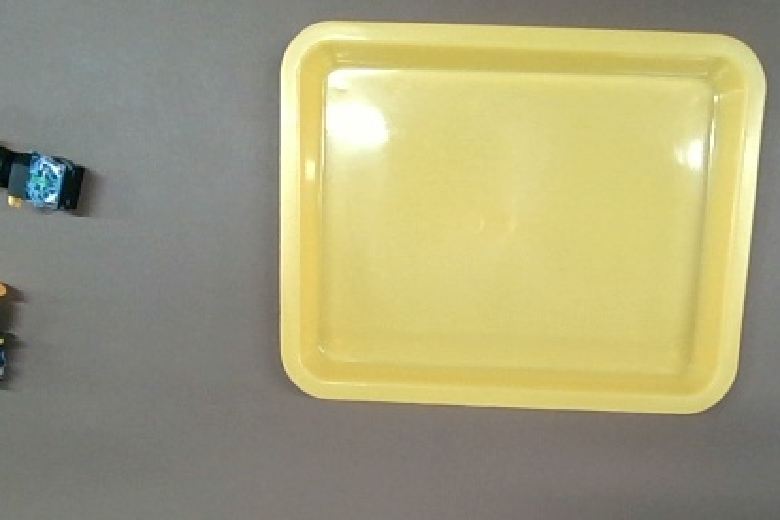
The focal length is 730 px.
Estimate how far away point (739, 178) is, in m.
0.513
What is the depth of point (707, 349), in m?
0.545
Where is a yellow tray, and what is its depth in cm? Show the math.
Position in the image: (515, 204)
Edge pixels: (282, 207), (750, 226)
Apparent size = √((750 - 282)² + (226 - 207)²) = 468 px
True size ≈ 33.4 cm
Depth = focal length · true size / apparent size = 730 · 33.4 / 468 = 52.1 cm
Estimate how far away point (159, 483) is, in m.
0.586
